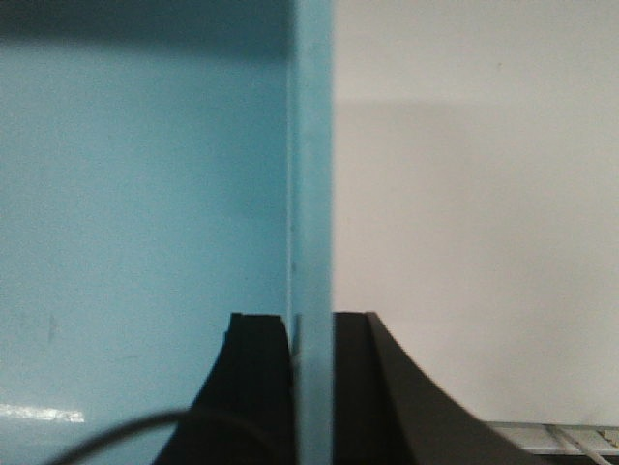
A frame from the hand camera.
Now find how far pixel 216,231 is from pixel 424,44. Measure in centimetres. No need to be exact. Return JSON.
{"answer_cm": 19}
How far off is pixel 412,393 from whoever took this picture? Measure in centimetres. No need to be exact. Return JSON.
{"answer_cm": 8}
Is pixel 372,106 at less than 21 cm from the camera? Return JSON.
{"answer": false}
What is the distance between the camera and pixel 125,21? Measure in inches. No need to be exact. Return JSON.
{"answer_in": 7}
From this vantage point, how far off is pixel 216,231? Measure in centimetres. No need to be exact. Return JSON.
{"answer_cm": 19}
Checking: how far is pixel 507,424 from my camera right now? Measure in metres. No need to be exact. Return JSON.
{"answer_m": 0.30}
